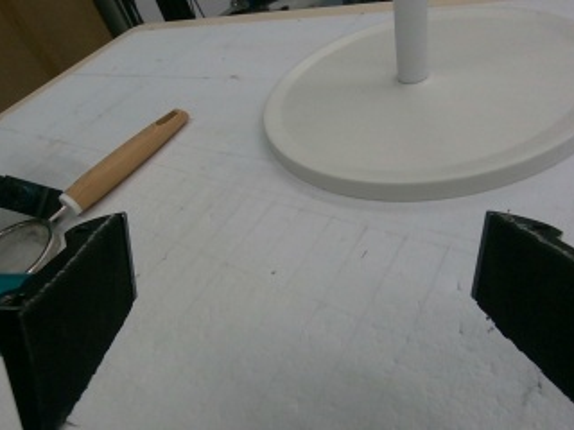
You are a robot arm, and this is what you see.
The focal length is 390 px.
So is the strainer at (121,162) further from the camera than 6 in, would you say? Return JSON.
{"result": true}
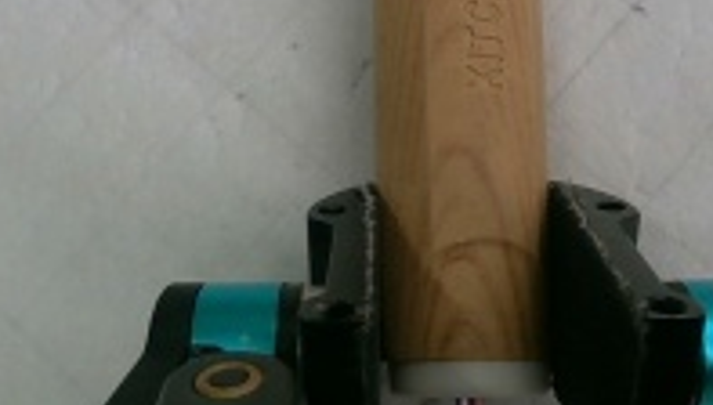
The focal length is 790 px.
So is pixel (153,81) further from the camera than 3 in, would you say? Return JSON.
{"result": true}
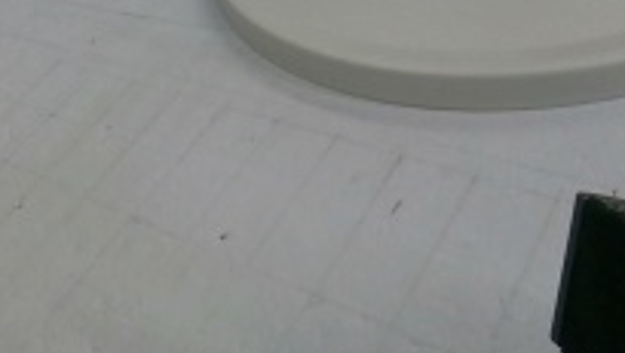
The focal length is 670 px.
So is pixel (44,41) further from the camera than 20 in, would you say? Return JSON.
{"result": false}
